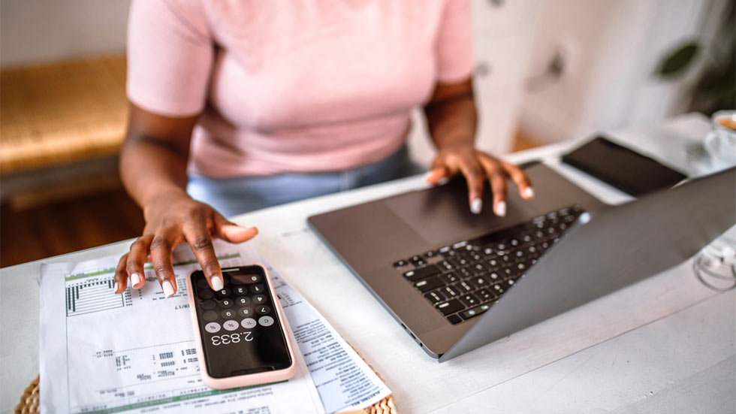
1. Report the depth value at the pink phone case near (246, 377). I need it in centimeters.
72cm
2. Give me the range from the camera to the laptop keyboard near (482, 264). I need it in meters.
0.88m
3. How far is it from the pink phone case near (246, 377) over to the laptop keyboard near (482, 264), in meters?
0.29m
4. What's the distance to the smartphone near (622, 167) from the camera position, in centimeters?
111cm
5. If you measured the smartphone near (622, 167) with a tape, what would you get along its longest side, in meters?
0.16m
